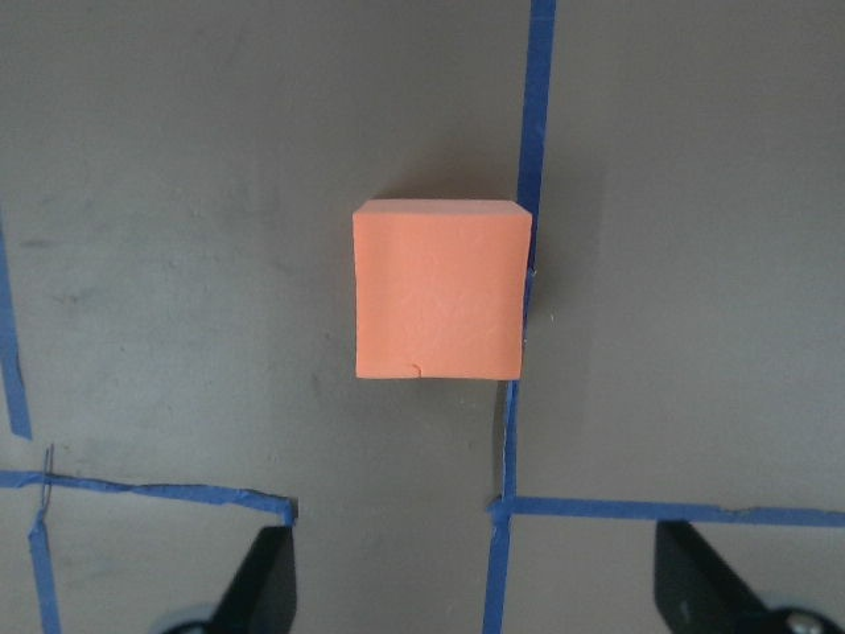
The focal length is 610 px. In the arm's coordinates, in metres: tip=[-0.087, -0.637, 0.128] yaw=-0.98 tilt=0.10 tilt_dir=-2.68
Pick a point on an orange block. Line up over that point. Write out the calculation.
Orange block: pixel (439, 263)
Spot straight below the gripper: (456, 384)
Gap right in the image ≈ -0.007 m
Gap up in the image ≈ 0.065 m
Image right, in the arm's axes = (cos(yaw), sin(yaw)) = (cos(-0.98), sin(-0.98)) = (0.557, -0.830)
Image up, in the arm's axes = (-sin(yaw), cos(yaw)) = (0.830, 0.557)
Move = gap right × image right + gap up × image up = -0.007 × (0.557, -0.830) + 0.065 × (0.830, 0.557) = (0.050, 0.042) m
New position = tip + move = (-0.087, -0.637) + (0.050, 0.042) = (-0.037, -0.595) m
Distance to move = √(0.050² + 0.042²) = 0.065 m
Lined up already (within 0.02 m)? 0.065 ≥ 0.02, so no
